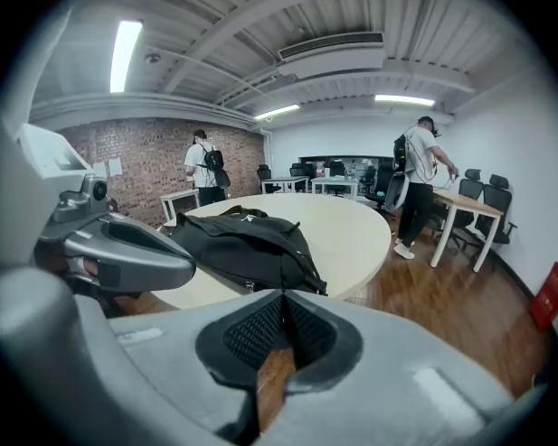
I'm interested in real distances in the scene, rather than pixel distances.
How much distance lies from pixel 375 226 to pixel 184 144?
11.762ft

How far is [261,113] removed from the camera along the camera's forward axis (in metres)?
3.590

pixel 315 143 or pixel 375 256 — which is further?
pixel 315 143

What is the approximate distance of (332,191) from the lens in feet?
13.695

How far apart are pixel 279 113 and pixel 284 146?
3.834ft

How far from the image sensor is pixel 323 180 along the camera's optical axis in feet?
7.209

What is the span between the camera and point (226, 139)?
3340 mm

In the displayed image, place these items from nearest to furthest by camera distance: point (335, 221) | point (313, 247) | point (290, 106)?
point (313, 247), point (335, 221), point (290, 106)

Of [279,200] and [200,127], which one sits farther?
[200,127]

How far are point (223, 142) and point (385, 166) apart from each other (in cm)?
404.9

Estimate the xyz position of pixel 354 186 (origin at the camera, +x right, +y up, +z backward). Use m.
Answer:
(1.194, 0.581, -1.939)

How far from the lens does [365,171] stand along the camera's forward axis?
3.638 m

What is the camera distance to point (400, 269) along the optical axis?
43.83 inches

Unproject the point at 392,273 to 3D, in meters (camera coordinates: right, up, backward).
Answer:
(1.157, -0.517, -1.094)

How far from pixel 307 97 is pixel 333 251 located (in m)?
4.505

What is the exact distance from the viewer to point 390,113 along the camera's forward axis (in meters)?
2.188

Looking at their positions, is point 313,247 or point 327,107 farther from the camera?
point 327,107

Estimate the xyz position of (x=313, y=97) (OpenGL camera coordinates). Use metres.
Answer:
(0.912, 3.496, -2.908)

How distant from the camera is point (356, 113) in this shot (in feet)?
8.472

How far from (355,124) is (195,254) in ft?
15.444

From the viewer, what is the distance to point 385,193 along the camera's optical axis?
2.335 metres

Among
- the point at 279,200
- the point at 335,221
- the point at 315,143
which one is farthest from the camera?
the point at 315,143

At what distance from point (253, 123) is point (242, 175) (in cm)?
173.9
